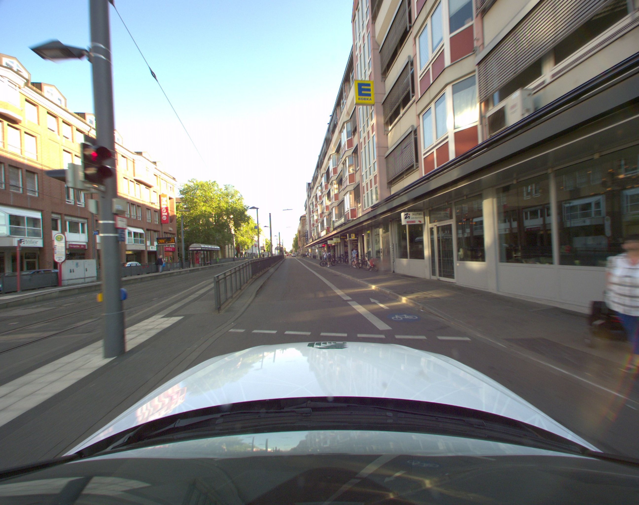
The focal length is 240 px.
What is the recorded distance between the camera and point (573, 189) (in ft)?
30.8

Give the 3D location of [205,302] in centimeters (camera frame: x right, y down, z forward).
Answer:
(-375, 162, 760)

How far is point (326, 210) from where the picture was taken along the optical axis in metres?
34.3

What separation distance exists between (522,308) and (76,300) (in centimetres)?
1566

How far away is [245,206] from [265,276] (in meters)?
51.8

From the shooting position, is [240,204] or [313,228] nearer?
[313,228]

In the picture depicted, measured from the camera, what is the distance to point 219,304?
21.4 feet

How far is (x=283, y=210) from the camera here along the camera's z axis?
39256mm

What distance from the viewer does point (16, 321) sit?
22.0 ft

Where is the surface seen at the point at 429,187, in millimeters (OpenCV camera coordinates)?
(3467, -2057, 7841)

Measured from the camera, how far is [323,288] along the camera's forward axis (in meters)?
10.3

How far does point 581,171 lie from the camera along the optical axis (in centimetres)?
727

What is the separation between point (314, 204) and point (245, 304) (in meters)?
43.2

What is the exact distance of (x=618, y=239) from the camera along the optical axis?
9.28ft

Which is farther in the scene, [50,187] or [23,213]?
[50,187]

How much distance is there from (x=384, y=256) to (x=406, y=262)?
259 centimetres

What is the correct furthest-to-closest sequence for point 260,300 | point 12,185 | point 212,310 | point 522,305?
point 12,185 > point 260,300 > point 212,310 > point 522,305

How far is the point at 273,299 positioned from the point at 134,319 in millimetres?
3741

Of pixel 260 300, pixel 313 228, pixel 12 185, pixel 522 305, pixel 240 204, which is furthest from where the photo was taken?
pixel 240 204

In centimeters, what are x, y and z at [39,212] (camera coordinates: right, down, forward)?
(-2549, -340, 2145)

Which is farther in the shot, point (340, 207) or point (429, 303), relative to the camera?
point (340, 207)

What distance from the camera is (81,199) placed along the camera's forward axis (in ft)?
85.3

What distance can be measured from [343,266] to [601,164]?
1706 cm
